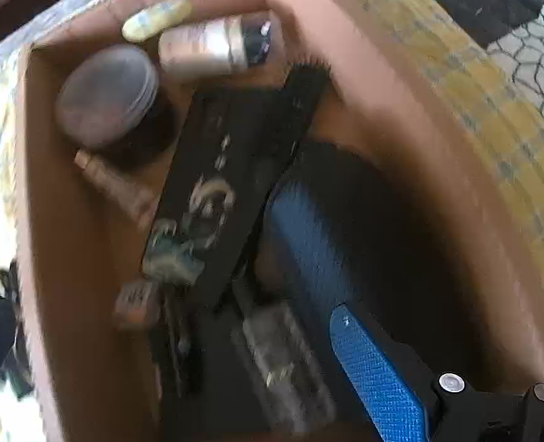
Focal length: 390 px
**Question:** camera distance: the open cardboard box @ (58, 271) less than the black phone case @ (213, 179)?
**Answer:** yes

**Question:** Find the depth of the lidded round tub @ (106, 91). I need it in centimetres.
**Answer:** 24.9 cm

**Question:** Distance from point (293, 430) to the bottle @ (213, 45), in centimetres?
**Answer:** 26.3 cm

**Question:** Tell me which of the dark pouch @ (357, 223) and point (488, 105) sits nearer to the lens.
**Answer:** the dark pouch @ (357, 223)

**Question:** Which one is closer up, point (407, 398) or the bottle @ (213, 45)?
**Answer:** point (407, 398)

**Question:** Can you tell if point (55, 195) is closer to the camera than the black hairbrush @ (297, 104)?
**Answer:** yes

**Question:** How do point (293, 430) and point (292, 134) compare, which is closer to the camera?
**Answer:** point (293, 430)

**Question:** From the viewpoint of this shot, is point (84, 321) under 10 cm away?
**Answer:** no

